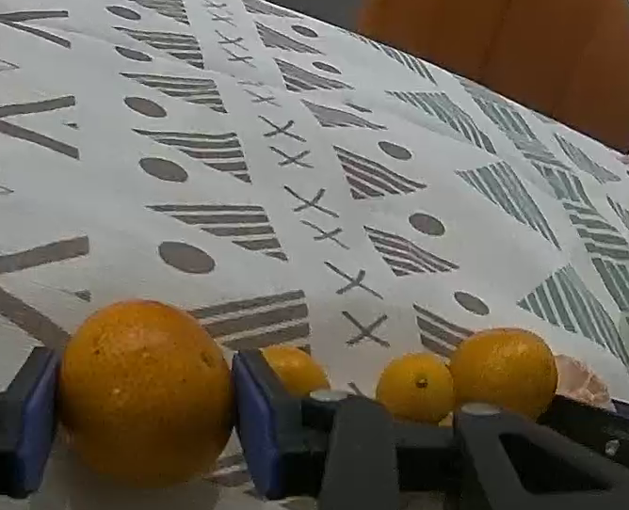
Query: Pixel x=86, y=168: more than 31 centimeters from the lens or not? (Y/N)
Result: N
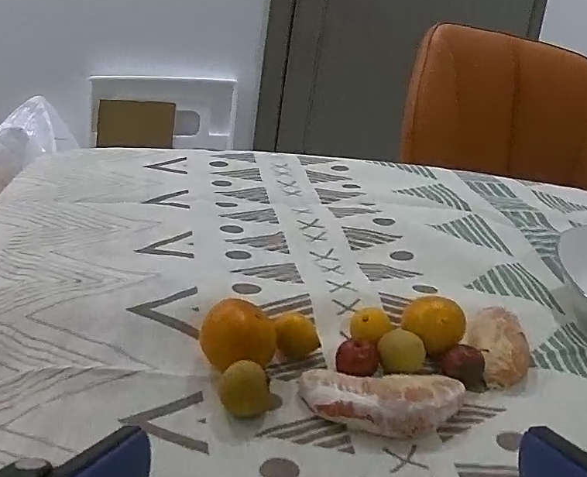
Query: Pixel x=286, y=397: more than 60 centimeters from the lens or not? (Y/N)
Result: N
